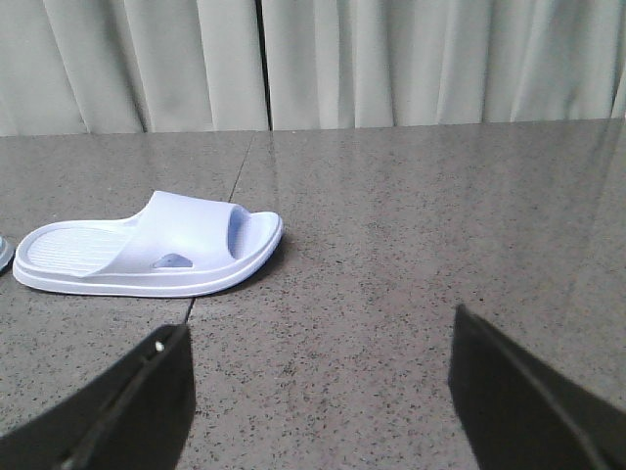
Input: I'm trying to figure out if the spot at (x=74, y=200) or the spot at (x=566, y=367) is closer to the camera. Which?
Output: Closer: the spot at (x=566, y=367)
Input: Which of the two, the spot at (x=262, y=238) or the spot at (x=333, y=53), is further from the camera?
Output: The spot at (x=333, y=53) is farther.
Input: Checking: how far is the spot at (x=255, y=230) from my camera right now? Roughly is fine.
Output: 453 millimeters.
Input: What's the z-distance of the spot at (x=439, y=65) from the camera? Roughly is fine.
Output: The depth is 710 millimeters.
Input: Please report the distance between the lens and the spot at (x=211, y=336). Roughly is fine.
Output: Around 370 millimeters.
